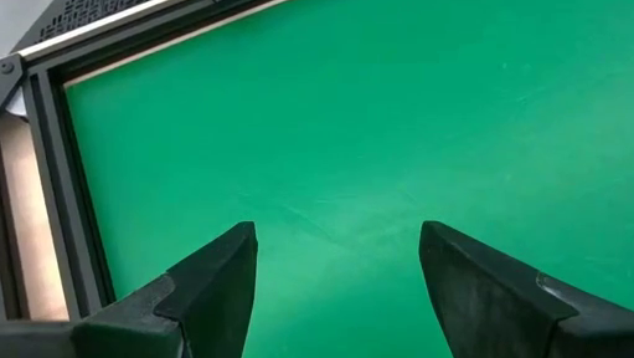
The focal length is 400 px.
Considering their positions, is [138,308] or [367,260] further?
[367,260]

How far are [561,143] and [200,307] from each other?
270 mm

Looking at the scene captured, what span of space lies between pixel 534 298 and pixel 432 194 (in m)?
0.20

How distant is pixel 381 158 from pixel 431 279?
0.567 feet

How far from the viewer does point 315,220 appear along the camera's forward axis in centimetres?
25.8

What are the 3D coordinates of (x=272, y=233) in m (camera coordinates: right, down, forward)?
(-0.029, 0.034, 0.258)

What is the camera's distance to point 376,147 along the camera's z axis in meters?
0.27

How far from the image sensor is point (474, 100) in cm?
27.7

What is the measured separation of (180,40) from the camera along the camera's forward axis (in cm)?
30.4

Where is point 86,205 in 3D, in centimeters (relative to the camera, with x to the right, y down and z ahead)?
(-15.5, 1.8, 26.3)

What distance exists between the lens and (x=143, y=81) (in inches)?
11.64

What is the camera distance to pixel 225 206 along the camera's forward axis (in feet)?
0.87

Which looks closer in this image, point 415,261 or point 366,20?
point 415,261

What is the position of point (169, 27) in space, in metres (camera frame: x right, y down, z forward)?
(-0.112, -0.114, 0.296)

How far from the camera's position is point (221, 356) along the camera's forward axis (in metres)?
0.08

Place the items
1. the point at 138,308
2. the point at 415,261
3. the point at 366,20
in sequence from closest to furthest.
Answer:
the point at 138,308, the point at 415,261, the point at 366,20

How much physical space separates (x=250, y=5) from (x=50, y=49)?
154 mm

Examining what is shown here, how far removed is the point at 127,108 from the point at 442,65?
0.23 m

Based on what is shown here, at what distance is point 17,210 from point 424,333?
11.10 inches

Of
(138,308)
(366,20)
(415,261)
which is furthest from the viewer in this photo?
(366,20)

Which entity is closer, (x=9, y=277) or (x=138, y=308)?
(x=138, y=308)

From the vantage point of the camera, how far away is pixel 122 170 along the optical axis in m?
0.28

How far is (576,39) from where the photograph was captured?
0.29m
